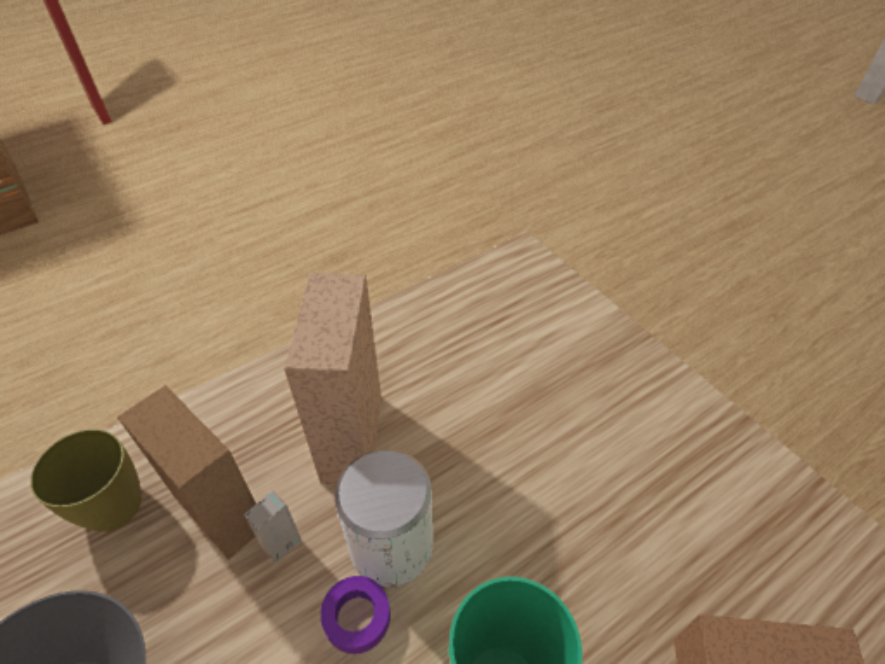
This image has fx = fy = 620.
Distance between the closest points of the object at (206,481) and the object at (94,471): 18 millimetres
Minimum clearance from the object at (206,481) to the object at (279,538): 14 millimetres
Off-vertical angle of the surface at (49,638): 37°
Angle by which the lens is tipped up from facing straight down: 41°
